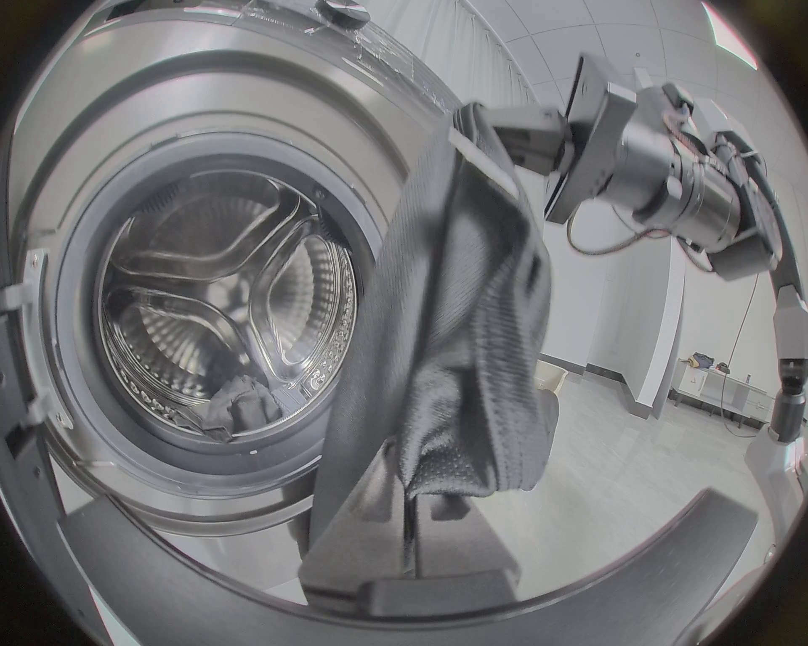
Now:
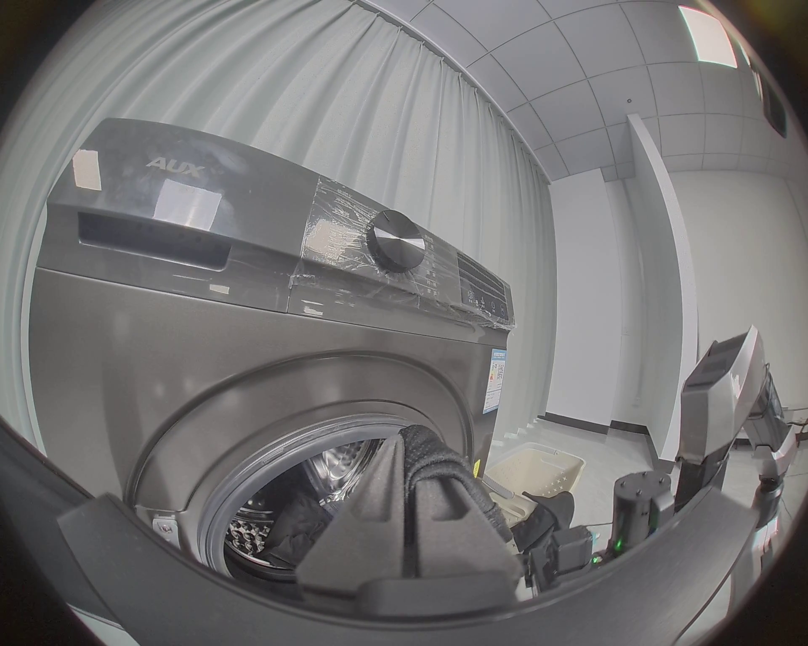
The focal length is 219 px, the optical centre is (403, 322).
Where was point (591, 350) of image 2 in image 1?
[572, 289]
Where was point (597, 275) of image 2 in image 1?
[586, 216]
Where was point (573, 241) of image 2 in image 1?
hidden
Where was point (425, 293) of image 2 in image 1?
[369, 51]
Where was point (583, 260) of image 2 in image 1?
hidden
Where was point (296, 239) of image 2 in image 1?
out of view
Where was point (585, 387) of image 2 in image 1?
[564, 325]
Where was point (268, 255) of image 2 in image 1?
out of view
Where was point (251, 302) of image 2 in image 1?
out of view
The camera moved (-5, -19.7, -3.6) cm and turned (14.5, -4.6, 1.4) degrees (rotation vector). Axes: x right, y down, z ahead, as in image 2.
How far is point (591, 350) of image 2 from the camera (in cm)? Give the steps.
In image 1: (572, 289)
Lens distortion: too large to triangulate
Depth by eye: about 173.9 cm
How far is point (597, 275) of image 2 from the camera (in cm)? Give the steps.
In image 1: (586, 216)
Lens distortion: too large to triangulate
Depth by eye: about 175.2 cm
